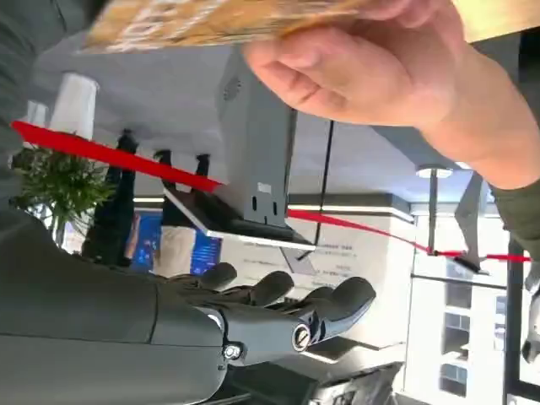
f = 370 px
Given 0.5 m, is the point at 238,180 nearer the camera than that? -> No
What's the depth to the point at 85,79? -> 2.44 m, roughly.
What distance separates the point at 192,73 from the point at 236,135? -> 1.21 m
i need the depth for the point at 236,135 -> Looks like 1.22 m.
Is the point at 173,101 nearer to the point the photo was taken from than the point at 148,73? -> No
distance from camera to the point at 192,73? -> Around 2.23 m.
